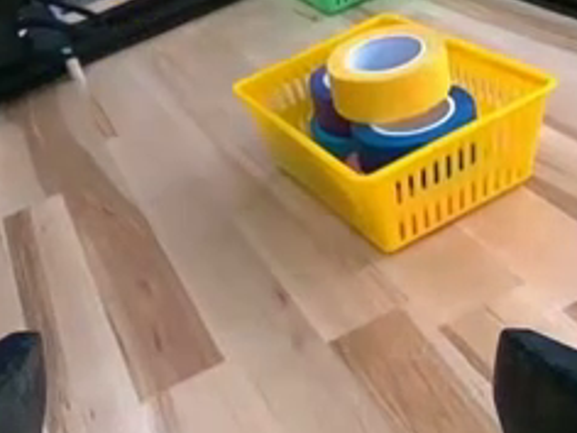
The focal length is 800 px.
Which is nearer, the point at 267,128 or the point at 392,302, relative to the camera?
the point at 392,302

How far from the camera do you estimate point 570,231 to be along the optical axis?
1.263ft

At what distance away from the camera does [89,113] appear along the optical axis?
0.643 m

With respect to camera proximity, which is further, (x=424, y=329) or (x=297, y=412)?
(x=424, y=329)

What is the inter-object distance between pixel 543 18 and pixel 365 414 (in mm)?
357

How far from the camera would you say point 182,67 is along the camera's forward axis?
0.674m

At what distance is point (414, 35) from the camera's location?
42.0 cm

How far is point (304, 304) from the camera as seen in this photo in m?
0.387

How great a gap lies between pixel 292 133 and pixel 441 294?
116 millimetres

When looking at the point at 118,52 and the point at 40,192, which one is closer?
the point at 40,192

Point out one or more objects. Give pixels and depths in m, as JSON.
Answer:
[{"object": "yellow basket", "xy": [394, 140], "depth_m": 0.390}, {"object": "yellow tape", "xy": [392, 74], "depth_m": 0.392}]

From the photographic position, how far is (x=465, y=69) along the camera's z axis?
44.1cm

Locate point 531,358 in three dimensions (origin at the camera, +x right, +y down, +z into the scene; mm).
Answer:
(29, 17, 100)

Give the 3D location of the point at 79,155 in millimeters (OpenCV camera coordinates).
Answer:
(-158, -46, 583)

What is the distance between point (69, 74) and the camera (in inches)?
28.49

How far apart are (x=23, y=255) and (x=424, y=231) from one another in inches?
9.88

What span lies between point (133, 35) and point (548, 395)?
2.306ft

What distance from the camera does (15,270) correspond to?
478mm
